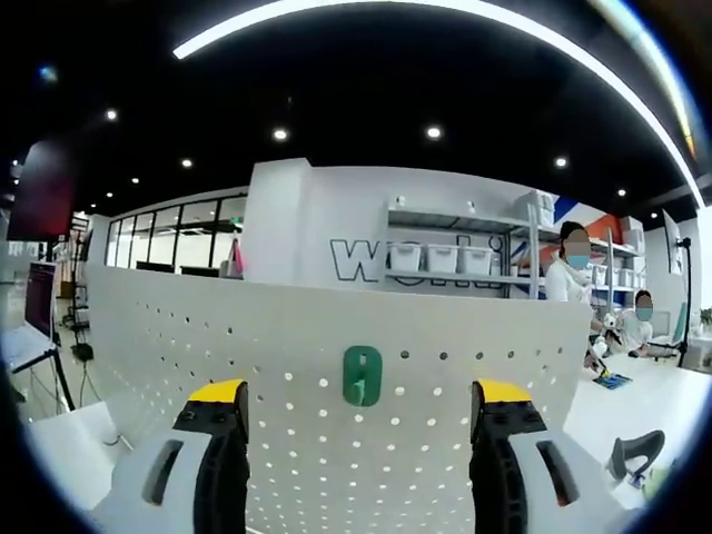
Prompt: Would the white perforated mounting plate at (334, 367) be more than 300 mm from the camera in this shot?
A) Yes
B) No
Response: B

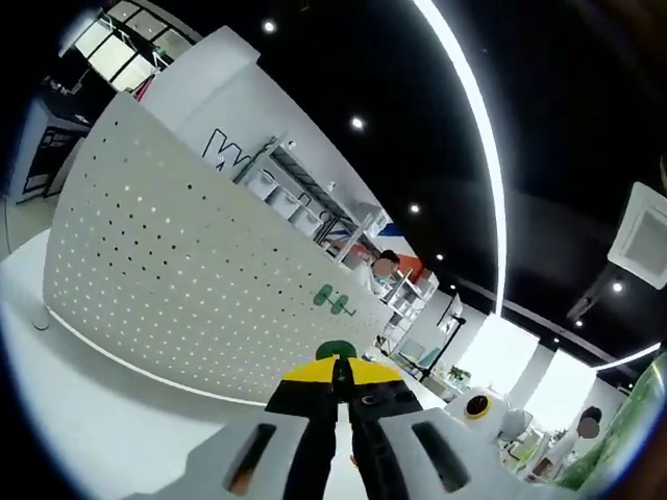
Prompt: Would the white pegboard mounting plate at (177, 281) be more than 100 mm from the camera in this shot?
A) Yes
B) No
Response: A

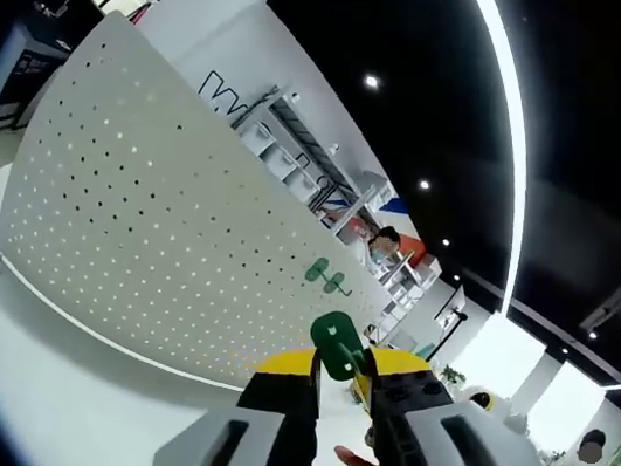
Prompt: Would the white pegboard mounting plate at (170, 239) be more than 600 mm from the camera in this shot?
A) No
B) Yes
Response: A

